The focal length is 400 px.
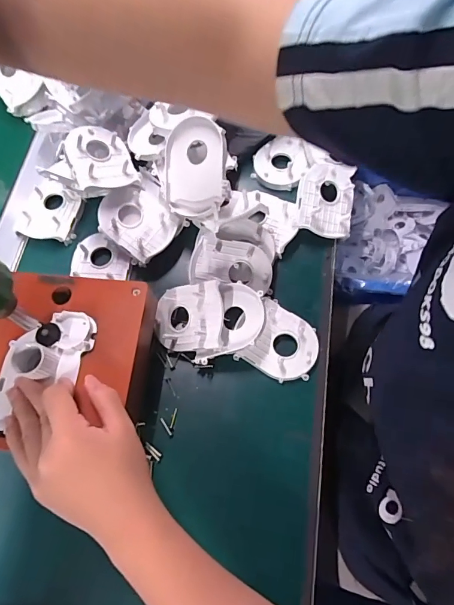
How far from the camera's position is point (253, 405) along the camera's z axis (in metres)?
0.379

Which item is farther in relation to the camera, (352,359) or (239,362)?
(352,359)

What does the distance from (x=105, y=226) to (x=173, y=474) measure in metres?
0.254

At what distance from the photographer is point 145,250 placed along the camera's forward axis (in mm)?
418

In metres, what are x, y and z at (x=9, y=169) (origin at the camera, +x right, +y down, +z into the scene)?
(-0.553, -0.340, 1.009)

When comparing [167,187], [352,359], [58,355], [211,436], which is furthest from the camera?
[352,359]

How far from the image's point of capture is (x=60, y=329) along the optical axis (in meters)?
0.341

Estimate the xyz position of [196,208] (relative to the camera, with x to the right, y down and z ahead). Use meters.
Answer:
(-0.031, -0.096, 0.405)

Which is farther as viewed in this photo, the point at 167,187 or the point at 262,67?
the point at 167,187

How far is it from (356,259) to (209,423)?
2.011 ft

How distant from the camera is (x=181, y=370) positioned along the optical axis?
39.2cm

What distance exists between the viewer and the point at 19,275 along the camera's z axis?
0.354 metres

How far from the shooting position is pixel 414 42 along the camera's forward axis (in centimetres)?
18.8

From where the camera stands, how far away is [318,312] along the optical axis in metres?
0.406

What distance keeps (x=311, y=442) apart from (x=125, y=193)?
1.020 ft

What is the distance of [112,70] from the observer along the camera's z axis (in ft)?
0.851

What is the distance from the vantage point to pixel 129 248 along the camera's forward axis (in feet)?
1.365

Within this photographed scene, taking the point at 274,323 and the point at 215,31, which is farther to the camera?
the point at 274,323

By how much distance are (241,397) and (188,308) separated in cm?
10.0

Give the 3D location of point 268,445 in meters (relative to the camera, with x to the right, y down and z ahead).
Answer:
(0.038, 0.131, 0.362)

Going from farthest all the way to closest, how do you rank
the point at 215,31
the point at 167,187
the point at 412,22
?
the point at 167,187, the point at 215,31, the point at 412,22

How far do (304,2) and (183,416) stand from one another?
0.330 meters
